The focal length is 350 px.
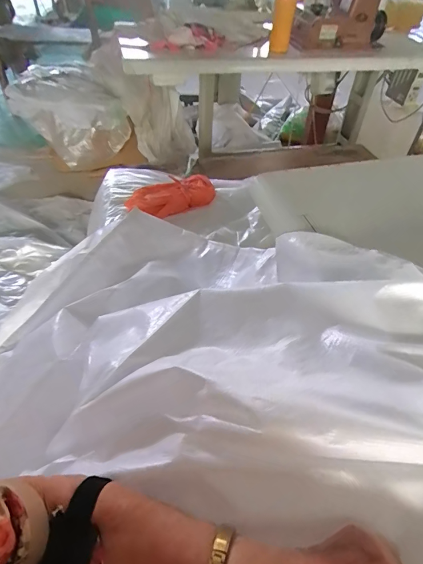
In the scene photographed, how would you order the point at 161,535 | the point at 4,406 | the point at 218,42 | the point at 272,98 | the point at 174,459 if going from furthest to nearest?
the point at 272,98
the point at 218,42
the point at 4,406
the point at 174,459
the point at 161,535

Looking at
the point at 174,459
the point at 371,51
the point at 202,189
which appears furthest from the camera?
the point at 371,51

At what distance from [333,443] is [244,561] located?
0.10 m

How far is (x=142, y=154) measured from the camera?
1.84 meters

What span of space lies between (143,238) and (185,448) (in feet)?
1.83

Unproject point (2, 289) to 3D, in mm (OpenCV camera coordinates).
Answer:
(-774, 26, 1304)

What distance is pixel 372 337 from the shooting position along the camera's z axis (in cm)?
36.1

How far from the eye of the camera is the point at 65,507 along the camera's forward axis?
27.8cm

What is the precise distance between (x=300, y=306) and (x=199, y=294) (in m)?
0.14

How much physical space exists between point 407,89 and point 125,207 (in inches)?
46.00

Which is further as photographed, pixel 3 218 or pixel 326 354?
pixel 3 218

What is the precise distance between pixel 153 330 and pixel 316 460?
250 mm

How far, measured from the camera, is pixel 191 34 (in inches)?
42.76

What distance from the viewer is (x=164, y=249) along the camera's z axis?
787 mm

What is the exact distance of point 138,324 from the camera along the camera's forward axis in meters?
0.50

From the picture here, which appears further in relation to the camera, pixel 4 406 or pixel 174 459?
pixel 4 406

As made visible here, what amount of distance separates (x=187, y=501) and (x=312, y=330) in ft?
0.71

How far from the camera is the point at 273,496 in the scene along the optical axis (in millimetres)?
287

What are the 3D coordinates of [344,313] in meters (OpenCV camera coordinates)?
(0.148, 0.035, 0.389)

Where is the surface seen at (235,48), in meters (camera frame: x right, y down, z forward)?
(0.081, -0.774, 1.169)

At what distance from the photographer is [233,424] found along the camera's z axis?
0.29 meters

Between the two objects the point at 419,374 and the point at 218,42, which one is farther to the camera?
the point at 218,42

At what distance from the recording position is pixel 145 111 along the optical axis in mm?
1657
